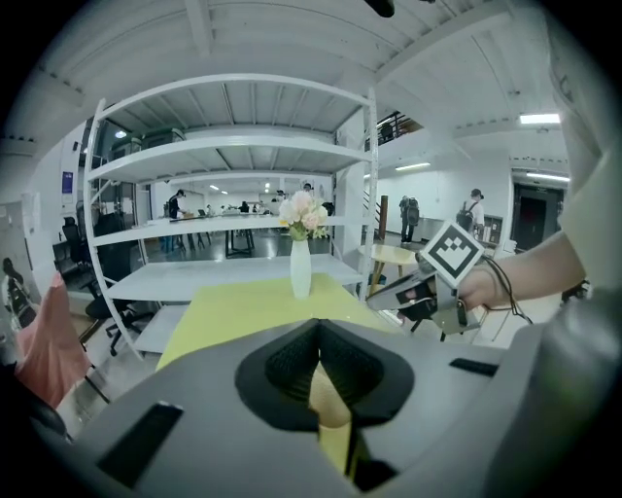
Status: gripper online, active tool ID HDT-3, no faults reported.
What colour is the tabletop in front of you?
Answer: The tabletop is yellow-green.
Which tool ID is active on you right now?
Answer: Tool ID HDT-3.
From the camera's point of view, which is nearer: the big white shelving rack at (224, 146) or the surface at (421, 167)?
Answer: the big white shelving rack at (224, 146)
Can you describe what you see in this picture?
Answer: I see a large indoor workspace with a vase of flowers on a table, a big metal shelving unit behind it, a hand holding a device with a square black-and-white marker on the right, and several people in the background.
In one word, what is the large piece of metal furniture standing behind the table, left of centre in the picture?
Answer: Shelves
